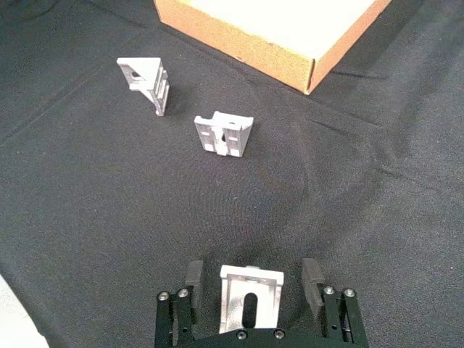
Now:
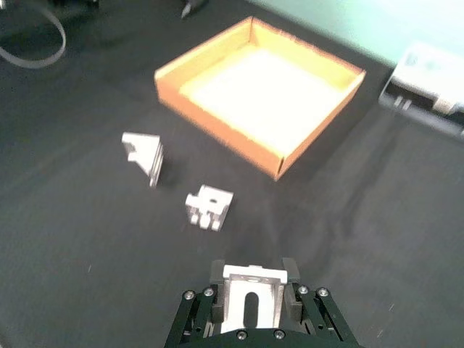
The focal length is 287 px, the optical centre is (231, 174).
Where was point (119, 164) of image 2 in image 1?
[122, 96]
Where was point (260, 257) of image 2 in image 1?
[291, 188]
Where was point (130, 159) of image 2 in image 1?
[132, 88]
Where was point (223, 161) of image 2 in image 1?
[240, 80]
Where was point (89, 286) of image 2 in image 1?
[96, 228]
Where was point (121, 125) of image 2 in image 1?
[120, 53]
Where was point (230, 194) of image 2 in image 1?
[251, 118]
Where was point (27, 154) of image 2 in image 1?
[22, 95]
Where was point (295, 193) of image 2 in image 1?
[331, 109]
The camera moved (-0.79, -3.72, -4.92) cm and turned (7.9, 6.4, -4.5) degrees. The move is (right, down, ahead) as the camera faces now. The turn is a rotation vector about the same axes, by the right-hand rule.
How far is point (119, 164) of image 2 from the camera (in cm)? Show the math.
Same point in image 1: (122, 96)
Lens distortion: small
Without the rotation = (122, 96) rotated by (-7.9, -6.4, 4.5) degrees = (93, 125)
Shift in y = 125 - 164 = -39 px
Pixels from centre = 125 - 174 = -49 px
Depth = (focal length · move down - pixels from centre · move ahead) / shift = (287 · (-3.72) - (-49) · (-4.92)) / (-39) = (-1067.64 - 241.08) / (-39) = -1308.72 / (-39) = 33.6 cm
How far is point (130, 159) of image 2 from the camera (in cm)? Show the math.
Same point in image 1: (132, 88)
Lens distortion: small
Without the rotation = (132, 88) rotated by (-7.9, -6.4, 4.5) degrees = (104, 118)
Shift in y = 118 - 159 = -41 px
Pixels from centre = 118 - 174 = -56 px
Depth = (focal length · move down - pixels from centre · move ahead) / shift = (287 · (-3.72) - (-56) · (-4.92)) / (-41) = (-1067.64 - 275.52) / (-41) = -1343.16 / (-41) = 32.8 cm
